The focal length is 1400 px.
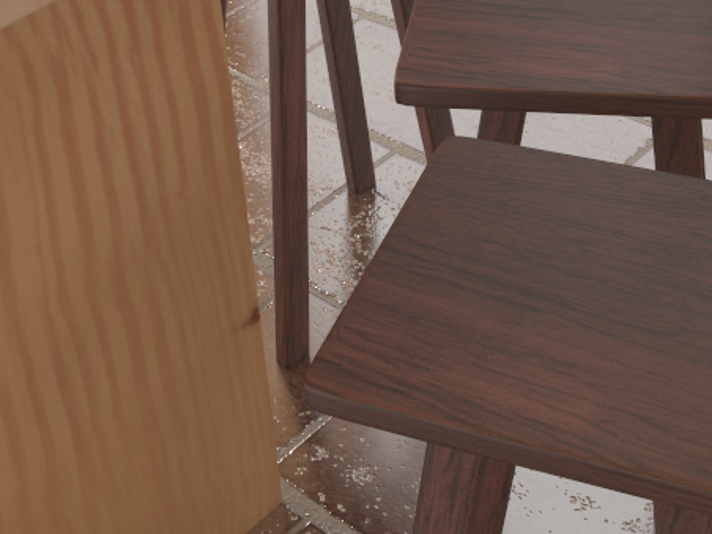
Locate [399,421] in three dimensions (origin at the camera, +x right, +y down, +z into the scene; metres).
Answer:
(0.03, 0.13, 1.18)

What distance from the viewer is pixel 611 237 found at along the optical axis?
52.3 inches

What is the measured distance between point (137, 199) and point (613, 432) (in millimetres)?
734

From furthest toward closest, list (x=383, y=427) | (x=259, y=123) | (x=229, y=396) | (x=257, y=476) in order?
(x=259, y=123) → (x=257, y=476) → (x=229, y=396) → (x=383, y=427)

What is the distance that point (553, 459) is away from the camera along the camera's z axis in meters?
1.14

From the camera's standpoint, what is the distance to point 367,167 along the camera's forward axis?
109 inches

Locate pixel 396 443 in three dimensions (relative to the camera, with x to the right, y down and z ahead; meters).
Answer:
(0.06, 0.28, 2.30)

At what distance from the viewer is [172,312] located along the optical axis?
71.4 inches

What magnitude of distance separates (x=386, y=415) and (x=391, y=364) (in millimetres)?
53

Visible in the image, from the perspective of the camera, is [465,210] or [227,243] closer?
[465,210]

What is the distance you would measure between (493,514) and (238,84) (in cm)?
167

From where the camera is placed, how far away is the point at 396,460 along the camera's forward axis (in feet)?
7.45

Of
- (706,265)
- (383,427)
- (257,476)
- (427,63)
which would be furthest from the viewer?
(257,476)

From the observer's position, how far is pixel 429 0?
1685mm

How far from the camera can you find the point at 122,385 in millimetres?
1795

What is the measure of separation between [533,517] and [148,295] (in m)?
0.75

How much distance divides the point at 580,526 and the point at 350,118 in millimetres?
903

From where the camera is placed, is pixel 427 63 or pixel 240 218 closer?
pixel 427 63

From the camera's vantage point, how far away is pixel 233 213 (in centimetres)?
183

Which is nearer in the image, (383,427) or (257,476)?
(383,427)

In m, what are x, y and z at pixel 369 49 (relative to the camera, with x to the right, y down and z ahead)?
(0.03, -0.50, 3.22)

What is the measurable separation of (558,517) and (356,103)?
0.88 metres

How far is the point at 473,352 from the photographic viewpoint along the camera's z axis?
1.22m
